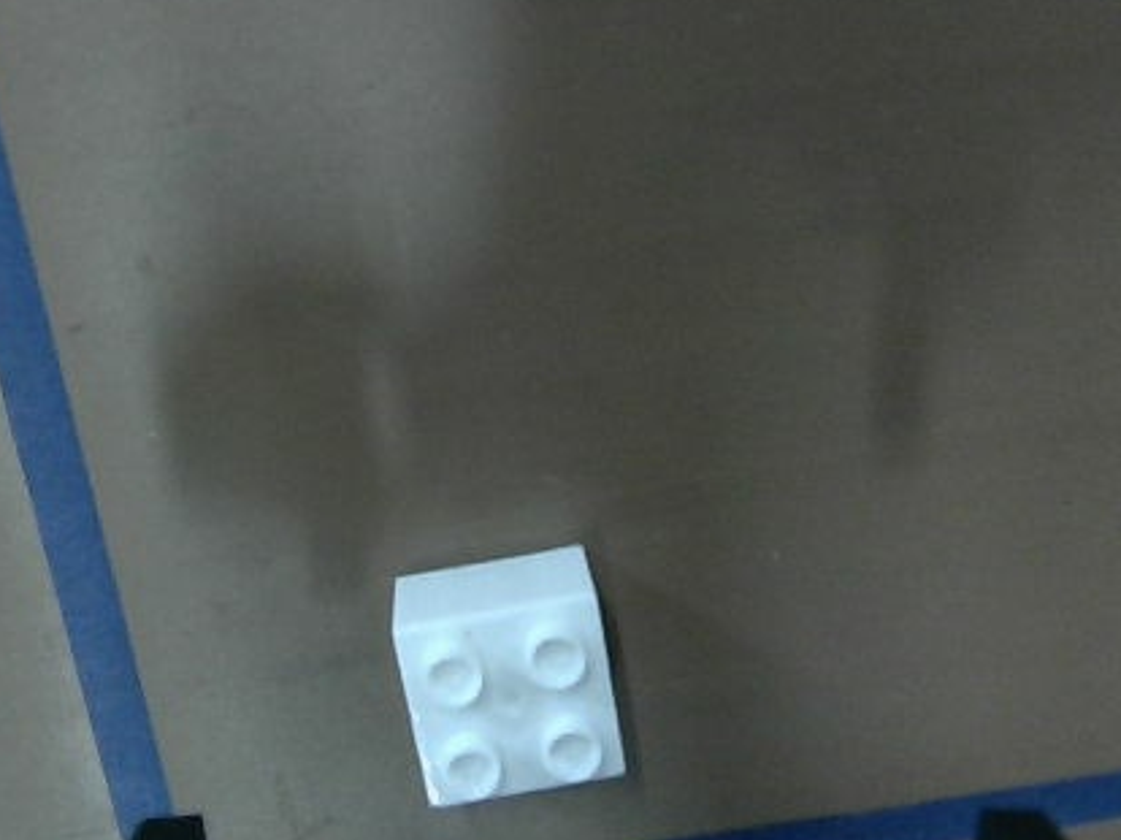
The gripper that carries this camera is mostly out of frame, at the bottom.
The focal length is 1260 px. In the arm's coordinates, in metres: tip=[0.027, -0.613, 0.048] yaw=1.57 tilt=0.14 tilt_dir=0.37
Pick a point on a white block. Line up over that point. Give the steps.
White block: at (502, 643)
Going straight down, the gripper lands at: (570, 694)
Error right in the picture: about -0.010 m
Error up in the picture: about 0.008 m
Picture right, in the arm's axes = (cos(yaw), sin(yaw)) = (cos(1.57), sin(1.57)) = (0.001, 1.000)
Picture up, in the arm's axes = (-sin(yaw), cos(yaw)) = (-1.000, 0.001)
Move = error right * picture right + error up * picture up = -0.010 * (0.001, 1.000) + 0.008 * (-1.000, 0.001) = (-0.008, -0.010) m
Target = tip + move = (0.027, -0.613) + (-0.008, -0.010) = (0.019, -0.623) m
Length of the move = sqrt((-0.008)^2 + (-0.010)^2) = 0.013 m
Lined up to begin with (within 0.02 m)? 0.013 < 0.02, so yes
